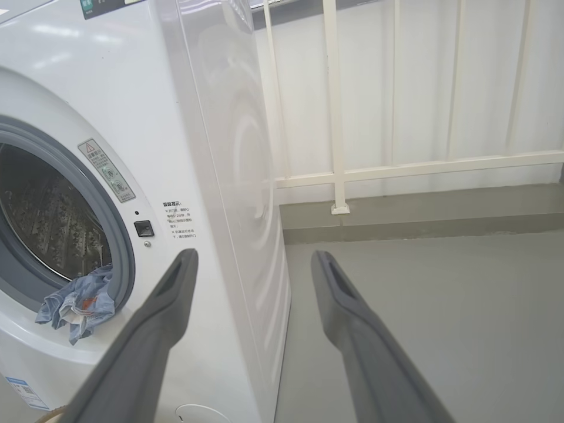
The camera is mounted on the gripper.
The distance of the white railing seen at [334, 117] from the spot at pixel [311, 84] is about 0.147 meters.
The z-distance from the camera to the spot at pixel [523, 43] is 1.005 meters.
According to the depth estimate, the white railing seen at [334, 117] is 1.127 meters from the camera.
